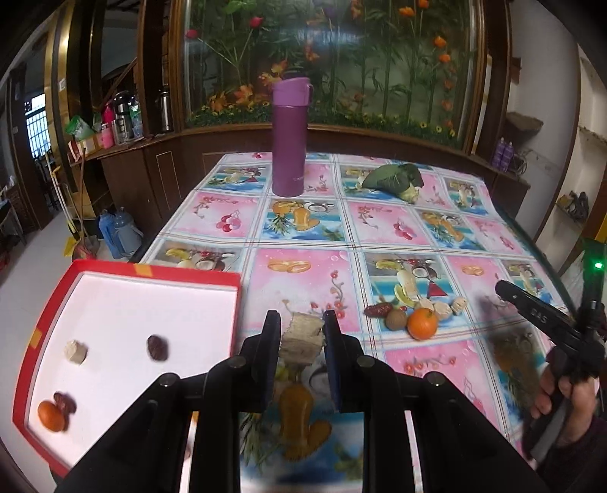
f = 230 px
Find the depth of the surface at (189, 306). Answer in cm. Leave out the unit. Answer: 22.8
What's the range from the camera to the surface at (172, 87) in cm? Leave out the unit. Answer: 91.9
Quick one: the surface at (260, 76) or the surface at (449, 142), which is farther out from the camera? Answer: surface at (449, 142)
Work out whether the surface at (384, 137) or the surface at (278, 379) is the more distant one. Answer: surface at (384, 137)
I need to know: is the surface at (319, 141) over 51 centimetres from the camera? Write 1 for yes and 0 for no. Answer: 1
